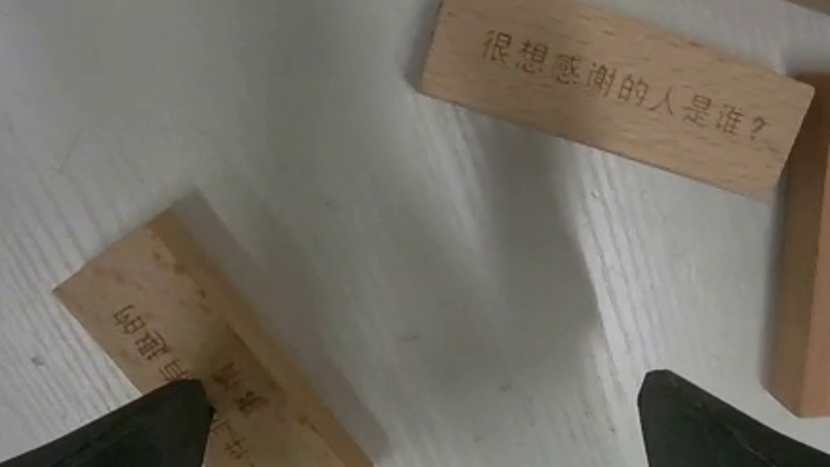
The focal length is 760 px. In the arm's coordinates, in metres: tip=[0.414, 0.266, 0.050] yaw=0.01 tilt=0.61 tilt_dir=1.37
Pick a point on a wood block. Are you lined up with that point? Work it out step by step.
Wood block: pixel (528, 56)
Spot straight below the gripper: (413, 354)
Error right in the picture ≈ 0.022 m
Error up in the picture ≈ 0.064 m
Picture right, in the arm's axes = (cos(yaw), sin(yaw)) = (cos(0.01), sin(0.01)) = (1.000, 0.010)
Picture up, in the arm's axes = (-sin(yaw), cos(yaw)) = (-0.010, 1.000)
Move = error right × picture right + error up × picture up = 0.022 × (1.000, 0.010) + 0.064 × (-0.010, 1.000) = (0.021, 0.064) m
New position = tip + move = (0.414, 0.266) + (0.021, 0.064) = (0.435, 0.330) m
Length of the move = √(0.021² + 0.064²) = 0.067 m
Lined up (within 0.02 m)? 0.067 ≥ 0.02, so no
